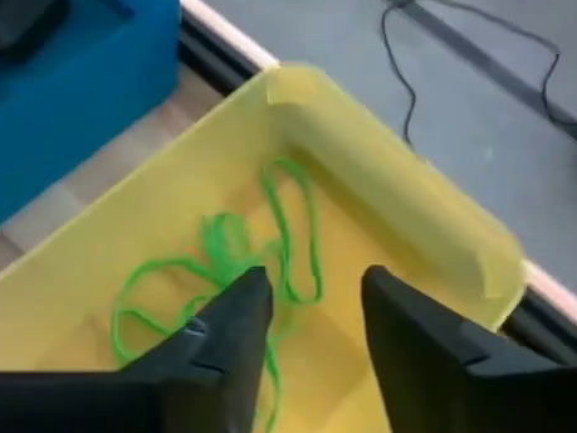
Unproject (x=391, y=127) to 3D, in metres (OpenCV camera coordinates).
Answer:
(0.311, -0.268, 1.239)

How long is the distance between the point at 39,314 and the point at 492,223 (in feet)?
0.570

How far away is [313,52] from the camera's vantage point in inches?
51.64

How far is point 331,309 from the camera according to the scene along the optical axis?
19.6 cm

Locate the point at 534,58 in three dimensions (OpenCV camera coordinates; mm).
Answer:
(842, -539, 1396)

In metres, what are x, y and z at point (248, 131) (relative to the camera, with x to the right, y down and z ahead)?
(-0.018, -0.037, 0.180)

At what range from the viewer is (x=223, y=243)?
0.196 meters

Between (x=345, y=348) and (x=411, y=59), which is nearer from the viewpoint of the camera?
(x=345, y=348)

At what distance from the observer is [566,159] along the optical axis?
1.261 meters

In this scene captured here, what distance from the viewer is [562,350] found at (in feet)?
0.604

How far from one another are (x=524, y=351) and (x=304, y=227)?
5.74 inches

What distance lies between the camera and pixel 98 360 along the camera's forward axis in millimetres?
179

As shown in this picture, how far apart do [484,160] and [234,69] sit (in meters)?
1.189

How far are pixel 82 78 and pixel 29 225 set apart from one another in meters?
0.081

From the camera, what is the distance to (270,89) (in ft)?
0.555

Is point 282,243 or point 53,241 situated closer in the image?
point 53,241

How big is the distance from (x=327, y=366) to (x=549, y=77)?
5.119ft

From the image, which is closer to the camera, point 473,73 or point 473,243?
point 473,243

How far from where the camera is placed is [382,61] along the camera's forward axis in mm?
1325

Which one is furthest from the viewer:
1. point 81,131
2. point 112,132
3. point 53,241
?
point 112,132

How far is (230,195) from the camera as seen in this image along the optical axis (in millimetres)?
205

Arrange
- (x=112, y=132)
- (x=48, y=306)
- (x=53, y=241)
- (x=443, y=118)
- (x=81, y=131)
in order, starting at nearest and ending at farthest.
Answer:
(x=53, y=241)
(x=48, y=306)
(x=81, y=131)
(x=112, y=132)
(x=443, y=118)

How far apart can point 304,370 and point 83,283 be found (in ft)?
0.334
